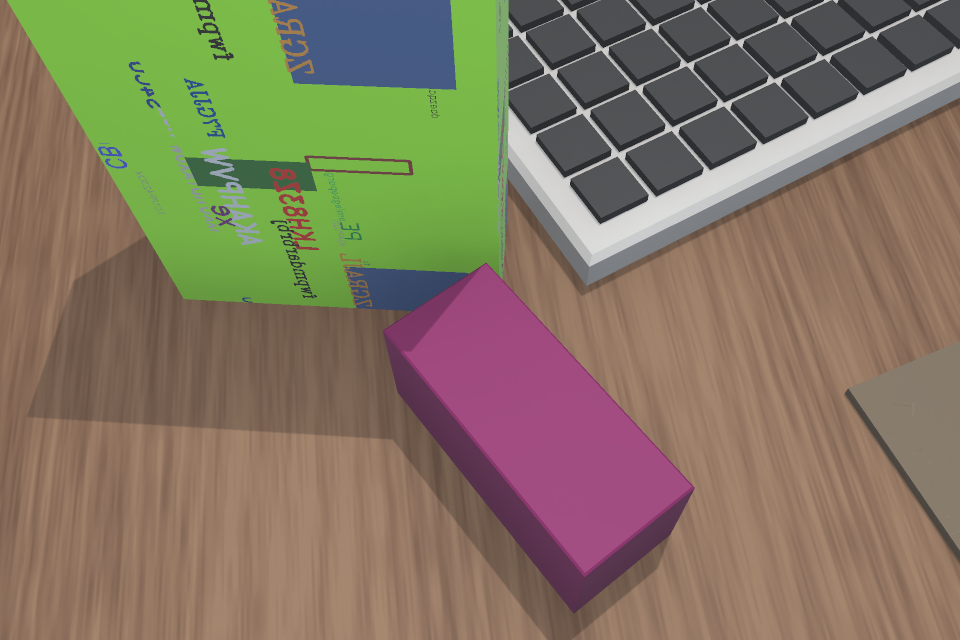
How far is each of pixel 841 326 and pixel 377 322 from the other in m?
0.13

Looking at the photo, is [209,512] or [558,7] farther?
[558,7]

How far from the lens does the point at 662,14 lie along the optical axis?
0.971 feet

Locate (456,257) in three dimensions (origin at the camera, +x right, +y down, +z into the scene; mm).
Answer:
(-6, -16, 237)

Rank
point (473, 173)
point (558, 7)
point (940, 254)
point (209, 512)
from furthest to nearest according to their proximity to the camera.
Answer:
point (558, 7) → point (940, 254) → point (209, 512) → point (473, 173)

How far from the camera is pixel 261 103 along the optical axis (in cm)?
19.1

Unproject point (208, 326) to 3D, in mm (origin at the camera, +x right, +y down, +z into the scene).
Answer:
(-77, 2, 263)

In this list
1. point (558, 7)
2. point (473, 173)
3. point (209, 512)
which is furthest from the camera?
point (558, 7)

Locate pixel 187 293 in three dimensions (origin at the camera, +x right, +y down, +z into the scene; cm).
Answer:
(-8.3, -0.8, 26.3)

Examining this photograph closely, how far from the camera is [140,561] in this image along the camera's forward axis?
23.0 centimetres

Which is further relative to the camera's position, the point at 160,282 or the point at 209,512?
the point at 160,282

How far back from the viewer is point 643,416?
9.67 inches

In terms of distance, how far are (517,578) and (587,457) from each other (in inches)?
1.68

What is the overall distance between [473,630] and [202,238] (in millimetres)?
119

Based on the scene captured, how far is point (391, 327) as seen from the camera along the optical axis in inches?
8.65

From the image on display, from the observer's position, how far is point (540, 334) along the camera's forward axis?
218 mm

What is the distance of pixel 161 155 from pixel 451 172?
0.216 feet

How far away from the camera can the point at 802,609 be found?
22.0cm

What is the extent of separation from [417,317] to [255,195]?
0.05 metres

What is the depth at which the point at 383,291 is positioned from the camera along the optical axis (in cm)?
25.4

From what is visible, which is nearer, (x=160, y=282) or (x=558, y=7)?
(x=160, y=282)

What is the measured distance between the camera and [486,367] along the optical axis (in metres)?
0.21

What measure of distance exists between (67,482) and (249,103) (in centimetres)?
11.6
